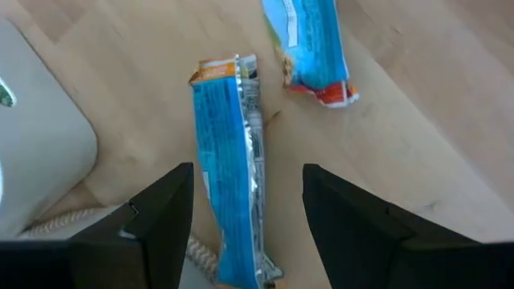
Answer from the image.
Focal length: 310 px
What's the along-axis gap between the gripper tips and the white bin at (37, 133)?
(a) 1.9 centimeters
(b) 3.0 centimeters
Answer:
b
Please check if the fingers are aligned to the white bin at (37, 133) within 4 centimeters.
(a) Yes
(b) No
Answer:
b
